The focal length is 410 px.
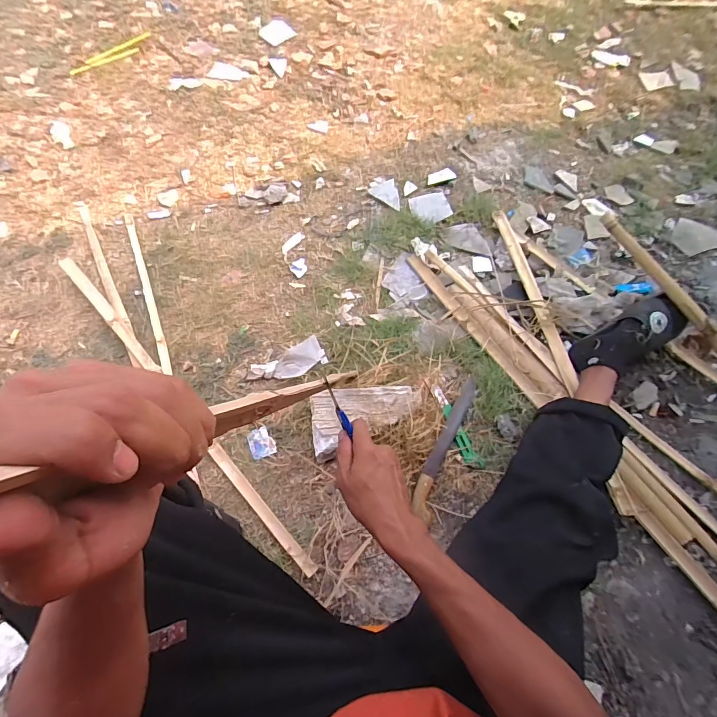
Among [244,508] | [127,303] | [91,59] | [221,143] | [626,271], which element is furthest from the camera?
[91,59]

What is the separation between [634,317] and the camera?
2.957 feet

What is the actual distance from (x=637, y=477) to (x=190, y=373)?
930 mm

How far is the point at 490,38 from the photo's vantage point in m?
1.677

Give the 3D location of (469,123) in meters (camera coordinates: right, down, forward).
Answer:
(0.363, -0.772, 1.398)

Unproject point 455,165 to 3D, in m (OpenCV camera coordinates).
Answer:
(0.294, -0.584, 1.283)

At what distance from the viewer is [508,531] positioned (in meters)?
0.576

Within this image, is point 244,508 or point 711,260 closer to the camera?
point 244,508

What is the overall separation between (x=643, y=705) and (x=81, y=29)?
2429 millimetres

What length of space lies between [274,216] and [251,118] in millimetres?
435

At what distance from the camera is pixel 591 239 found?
3.790ft

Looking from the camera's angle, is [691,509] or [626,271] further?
[626,271]

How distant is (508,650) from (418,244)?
887 mm

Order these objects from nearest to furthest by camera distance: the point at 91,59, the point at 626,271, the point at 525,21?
the point at 626,271, the point at 91,59, the point at 525,21

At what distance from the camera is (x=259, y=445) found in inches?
32.12

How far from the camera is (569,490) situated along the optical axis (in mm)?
579

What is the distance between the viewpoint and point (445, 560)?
0.396 metres

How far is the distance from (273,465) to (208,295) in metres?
0.466

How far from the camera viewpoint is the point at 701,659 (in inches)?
26.52

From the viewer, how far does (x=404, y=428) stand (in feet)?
2.591

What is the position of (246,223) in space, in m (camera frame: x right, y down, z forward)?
(-0.314, -0.372, 1.142)

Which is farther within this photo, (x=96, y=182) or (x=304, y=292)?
(x=96, y=182)

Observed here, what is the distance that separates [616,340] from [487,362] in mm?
251
